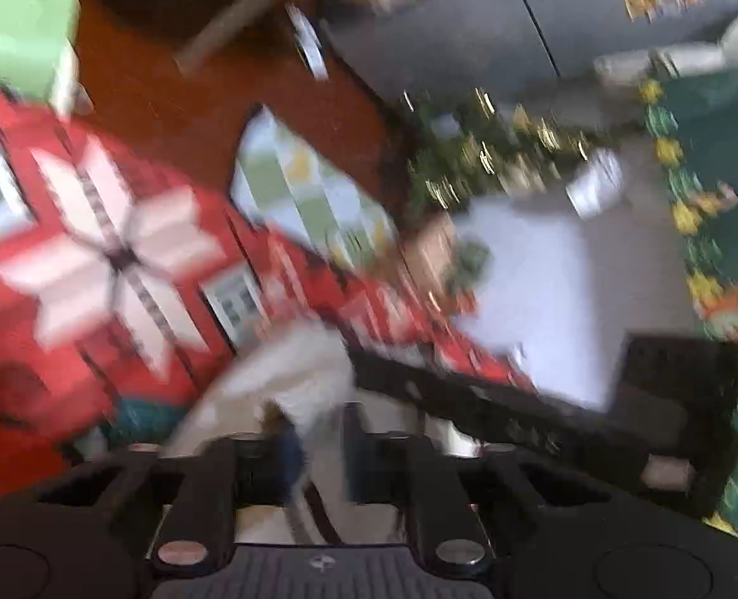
From the viewpoint of this photo, the spot at pixel [153, 328] is 177 mm away.
In camera coordinates, the spot at pixel [593, 115] has a depth of 1273 mm.
From where the picture was taken, the spot at pixel [666, 136] is about 992 mm away.
A straight line from the spot at pixel [604, 339] to the spot at pixel [593, 115] would be 688 mm long.
Measured in 3D, the distance from the spot at pixel [540, 26] to the spot at pixel [153, 328] is 1414 mm.
The spot at pixel [567, 43] sits 1196 mm from the camera.
The photo places the spot at pixel [604, 339] at a depth of 1152 mm.
